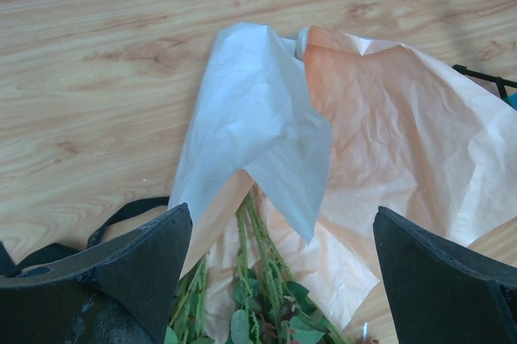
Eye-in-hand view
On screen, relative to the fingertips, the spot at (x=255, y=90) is higher.
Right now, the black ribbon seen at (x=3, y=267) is 15.0 in from the gripper tips.
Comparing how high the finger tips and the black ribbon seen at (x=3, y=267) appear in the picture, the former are higher.
